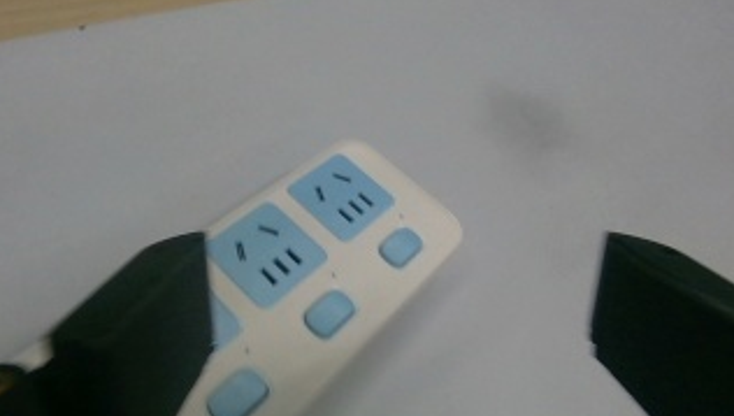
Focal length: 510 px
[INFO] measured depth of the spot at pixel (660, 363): 7.9 centimeters
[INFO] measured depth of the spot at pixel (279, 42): 30.1 centimeters
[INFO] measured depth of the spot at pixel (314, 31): 31.6 centimeters
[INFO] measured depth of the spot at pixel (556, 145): 31.1 centimeters
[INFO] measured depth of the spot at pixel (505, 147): 29.7 centimeters
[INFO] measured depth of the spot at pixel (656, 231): 28.9 centimeters
